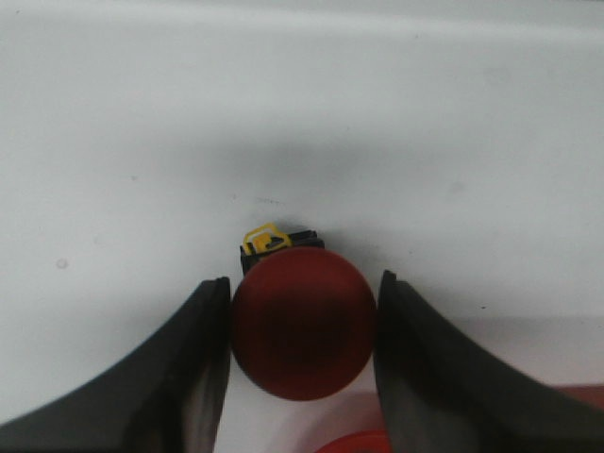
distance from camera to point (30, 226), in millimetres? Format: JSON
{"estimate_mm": 185}

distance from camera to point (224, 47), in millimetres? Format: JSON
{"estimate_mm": 195}

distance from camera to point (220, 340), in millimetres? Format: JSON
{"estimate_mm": 107}

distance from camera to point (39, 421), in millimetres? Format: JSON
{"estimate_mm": 62}

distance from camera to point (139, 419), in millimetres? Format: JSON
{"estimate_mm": 61}

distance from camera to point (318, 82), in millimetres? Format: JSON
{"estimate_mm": 199}

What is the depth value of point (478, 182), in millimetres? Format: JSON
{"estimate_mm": 206}

